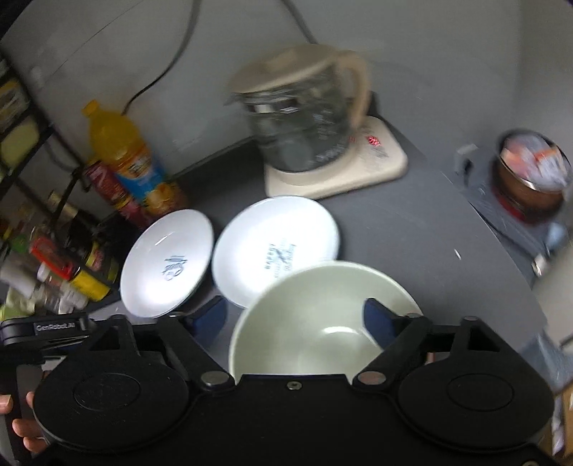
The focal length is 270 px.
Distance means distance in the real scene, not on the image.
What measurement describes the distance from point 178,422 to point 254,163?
501 millimetres

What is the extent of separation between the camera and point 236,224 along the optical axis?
0.39 meters

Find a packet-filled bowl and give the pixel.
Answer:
[530, 172]

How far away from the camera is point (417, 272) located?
29.8cm

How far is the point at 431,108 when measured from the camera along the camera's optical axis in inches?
20.87

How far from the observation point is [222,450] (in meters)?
0.04

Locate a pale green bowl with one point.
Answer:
[322,298]

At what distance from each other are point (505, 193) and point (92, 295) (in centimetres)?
95.1

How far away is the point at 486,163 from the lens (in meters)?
0.70

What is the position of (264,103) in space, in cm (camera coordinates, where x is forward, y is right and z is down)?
(29.0, -3.6, -16.0)

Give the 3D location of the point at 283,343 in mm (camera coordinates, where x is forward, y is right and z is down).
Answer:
(246, -11, 104)

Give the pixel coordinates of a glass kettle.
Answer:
(304, 118)

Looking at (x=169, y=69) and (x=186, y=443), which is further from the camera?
(x=169, y=69)

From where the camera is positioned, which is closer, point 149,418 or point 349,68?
point 149,418

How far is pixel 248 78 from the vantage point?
0.30 metres

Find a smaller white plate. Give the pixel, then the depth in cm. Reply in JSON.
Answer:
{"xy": [276, 247], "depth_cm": 37.4}

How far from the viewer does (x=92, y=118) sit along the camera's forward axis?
300 mm

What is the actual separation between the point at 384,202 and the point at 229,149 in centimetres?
31.3

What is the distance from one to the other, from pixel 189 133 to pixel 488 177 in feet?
2.47

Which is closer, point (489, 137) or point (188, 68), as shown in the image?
point (188, 68)

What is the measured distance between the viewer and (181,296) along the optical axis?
37.7 cm
